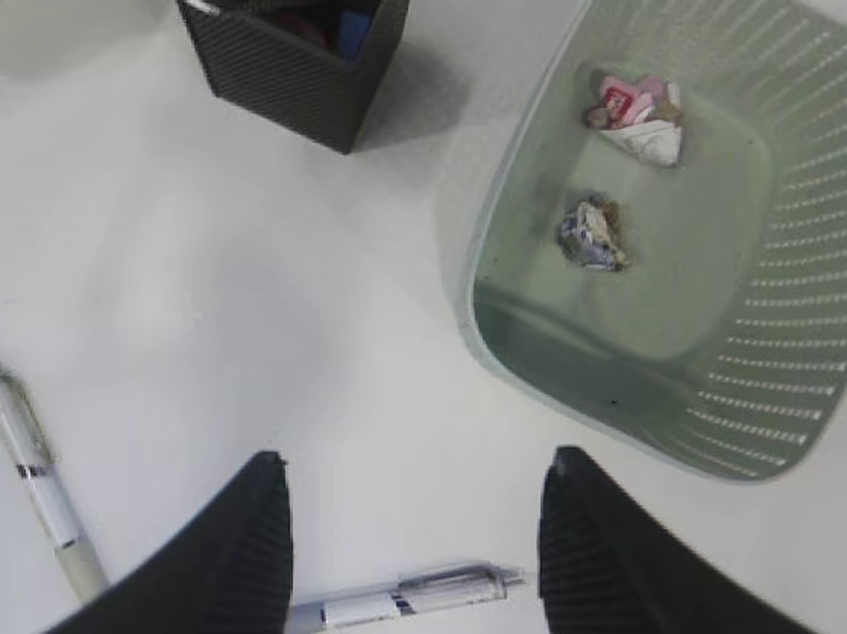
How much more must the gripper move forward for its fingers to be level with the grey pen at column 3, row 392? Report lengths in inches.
7.5

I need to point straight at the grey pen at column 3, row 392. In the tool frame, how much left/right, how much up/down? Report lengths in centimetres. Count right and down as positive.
-17.6, 9.4

